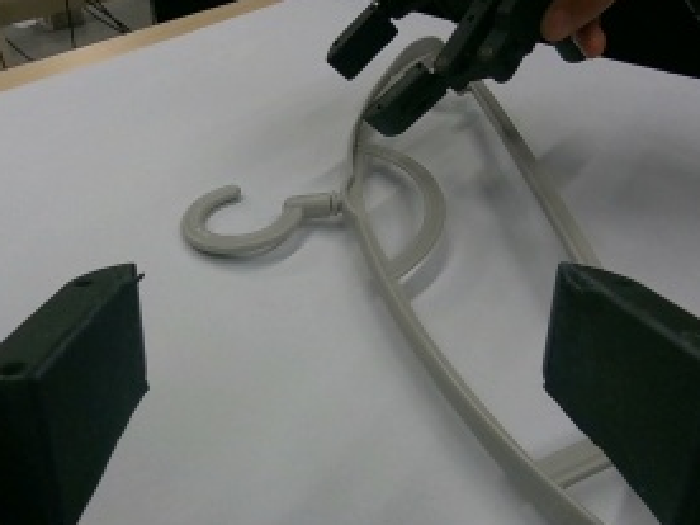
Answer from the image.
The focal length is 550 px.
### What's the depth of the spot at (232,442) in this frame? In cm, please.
19.8 cm

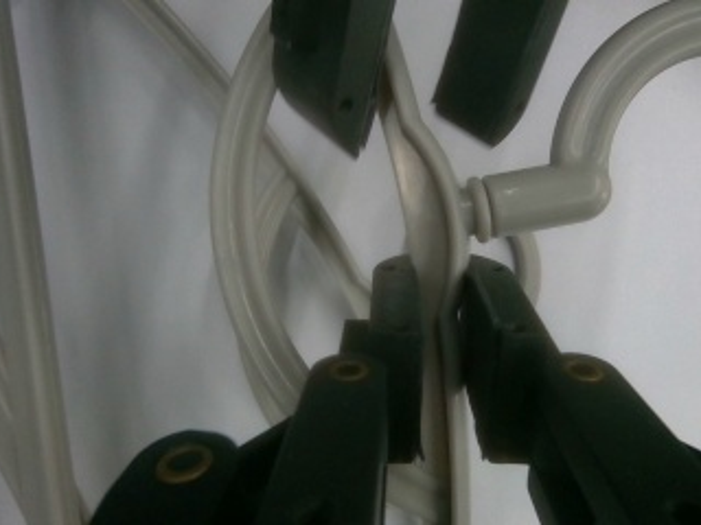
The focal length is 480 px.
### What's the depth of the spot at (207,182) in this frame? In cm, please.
16.2 cm

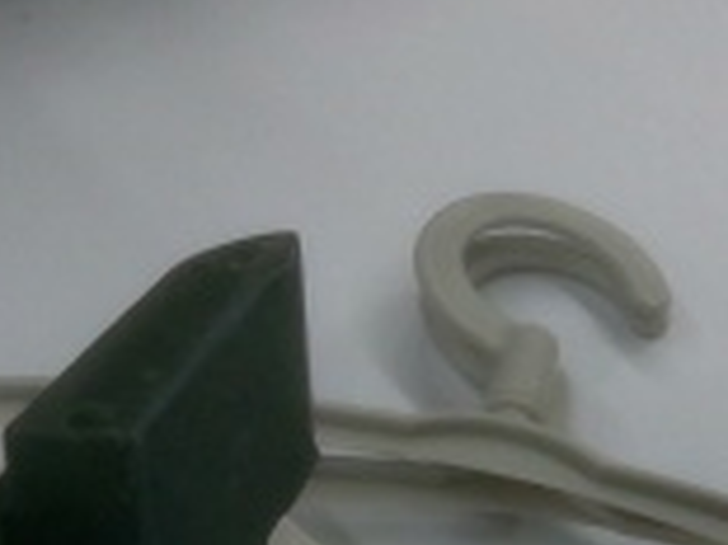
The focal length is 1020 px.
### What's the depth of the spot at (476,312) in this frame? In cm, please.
23.2 cm

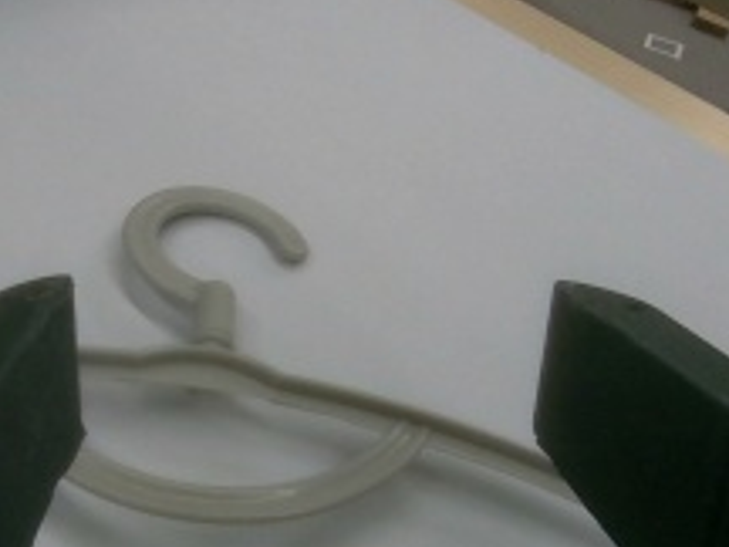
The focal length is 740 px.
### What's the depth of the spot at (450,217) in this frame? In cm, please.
29.9 cm

